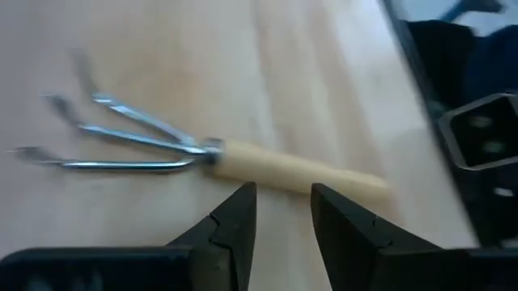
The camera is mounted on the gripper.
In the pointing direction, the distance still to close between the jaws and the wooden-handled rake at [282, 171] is 0.016 meters.
